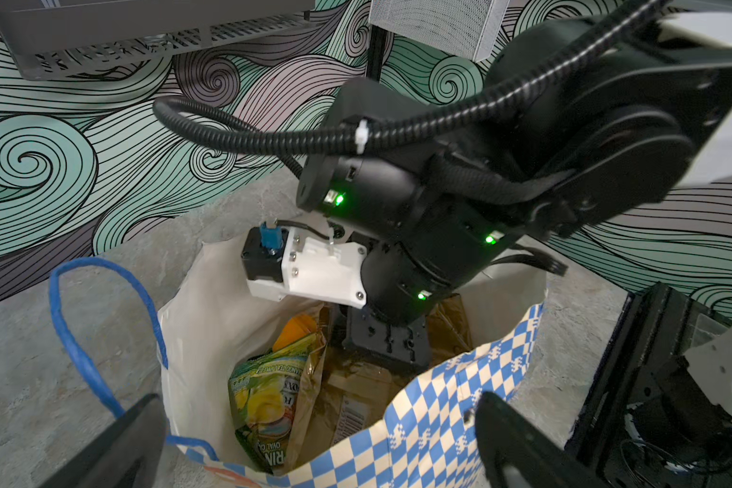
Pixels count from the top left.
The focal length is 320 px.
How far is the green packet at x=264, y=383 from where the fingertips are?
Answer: 29.8 cm
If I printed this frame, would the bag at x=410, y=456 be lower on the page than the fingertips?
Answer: yes
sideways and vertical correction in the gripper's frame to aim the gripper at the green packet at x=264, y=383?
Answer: 5.8 cm to the left, then 22.6 cm down
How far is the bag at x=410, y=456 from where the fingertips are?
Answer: 13.5 cm
